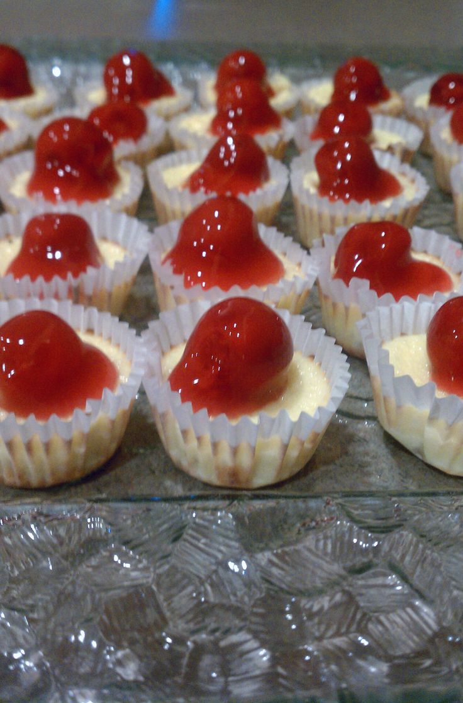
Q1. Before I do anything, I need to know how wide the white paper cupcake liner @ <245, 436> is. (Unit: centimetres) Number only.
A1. 4.2

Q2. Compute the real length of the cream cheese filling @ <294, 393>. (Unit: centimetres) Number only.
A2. 4.1

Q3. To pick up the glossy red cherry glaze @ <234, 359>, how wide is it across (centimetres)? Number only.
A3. 2.8

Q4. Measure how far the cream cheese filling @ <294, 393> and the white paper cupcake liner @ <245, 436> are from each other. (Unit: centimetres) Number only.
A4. 2.0

